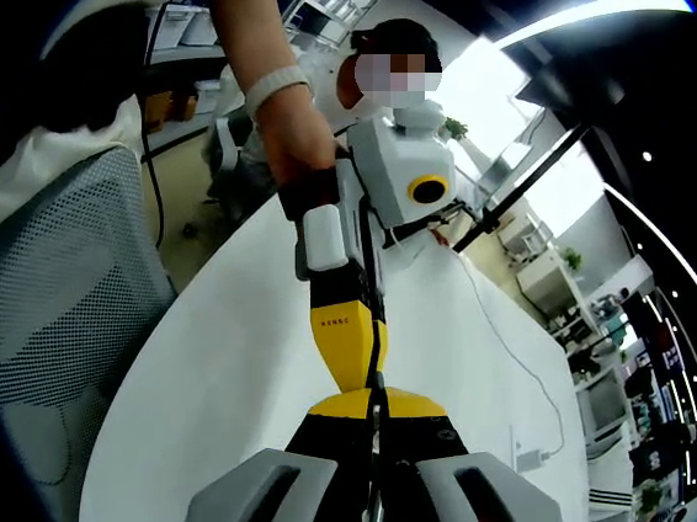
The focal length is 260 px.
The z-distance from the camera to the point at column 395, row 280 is 443 mm.
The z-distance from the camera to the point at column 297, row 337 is 280 mm.
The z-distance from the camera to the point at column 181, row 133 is 1261 mm.
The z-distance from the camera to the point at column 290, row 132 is 174 mm.
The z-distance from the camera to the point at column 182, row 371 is 189 mm.
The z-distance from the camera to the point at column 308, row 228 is 132 mm.
